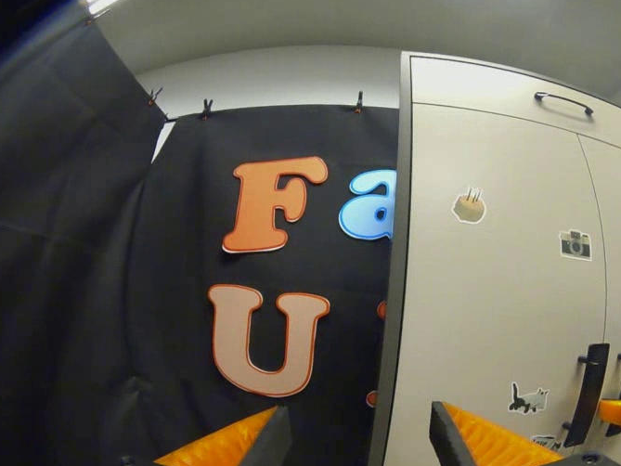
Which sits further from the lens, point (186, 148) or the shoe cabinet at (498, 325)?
point (186, 148)

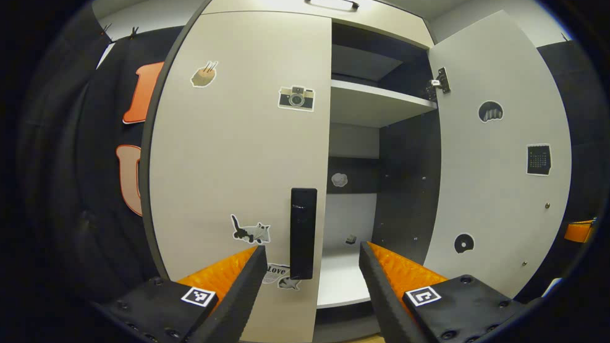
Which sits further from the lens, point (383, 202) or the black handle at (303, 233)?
point (383, 202)

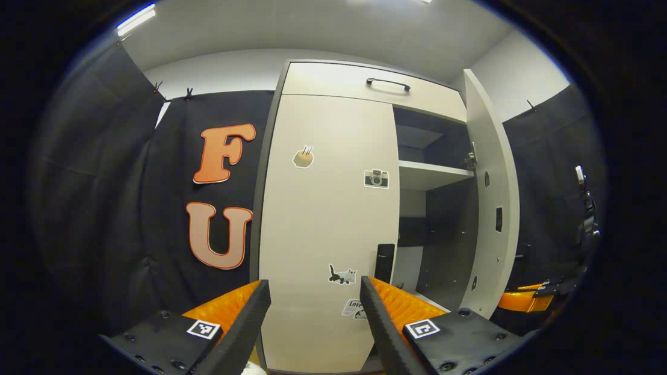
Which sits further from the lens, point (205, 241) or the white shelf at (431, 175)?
point (205, 241)

